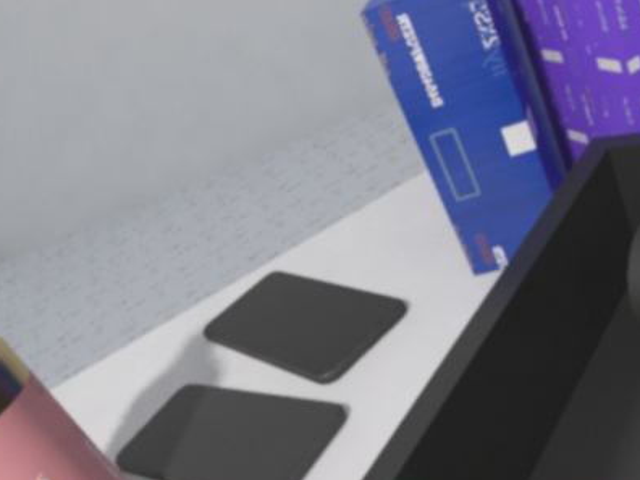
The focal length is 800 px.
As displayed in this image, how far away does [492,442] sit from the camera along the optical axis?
314mm

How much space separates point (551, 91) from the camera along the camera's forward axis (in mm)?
492

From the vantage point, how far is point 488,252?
48.5 centimetres

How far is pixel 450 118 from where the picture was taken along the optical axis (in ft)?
1.464

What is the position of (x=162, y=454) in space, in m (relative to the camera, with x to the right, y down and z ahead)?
(-0.092, 0.126, 0.476)

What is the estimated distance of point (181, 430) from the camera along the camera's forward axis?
1.602ft

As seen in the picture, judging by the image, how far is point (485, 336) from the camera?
31.3cm

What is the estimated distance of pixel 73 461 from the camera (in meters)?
0.405

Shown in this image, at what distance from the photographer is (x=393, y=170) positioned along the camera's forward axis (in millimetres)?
2875

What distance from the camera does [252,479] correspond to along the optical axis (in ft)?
1.366
